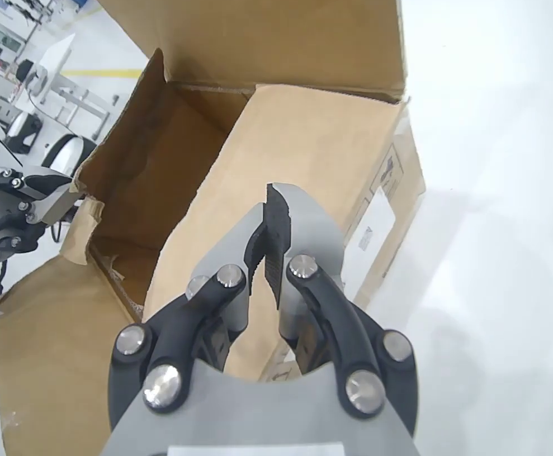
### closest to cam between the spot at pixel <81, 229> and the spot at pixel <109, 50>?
The spot at pixel <81, 229>

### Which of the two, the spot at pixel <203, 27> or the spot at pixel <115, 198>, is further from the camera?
The spot at pixel <115, 198>

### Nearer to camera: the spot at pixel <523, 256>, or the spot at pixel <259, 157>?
The spot at pixel <259, 157>

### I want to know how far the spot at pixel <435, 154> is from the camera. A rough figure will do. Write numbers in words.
Twenty-nine centimetres

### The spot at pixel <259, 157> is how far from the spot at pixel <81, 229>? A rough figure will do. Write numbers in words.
Twenty-three centimetres

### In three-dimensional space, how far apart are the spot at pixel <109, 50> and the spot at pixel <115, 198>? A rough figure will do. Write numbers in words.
Three hundred sixty-nine centimetres

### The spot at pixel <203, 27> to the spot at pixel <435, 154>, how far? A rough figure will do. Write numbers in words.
Twenty-six centimetres

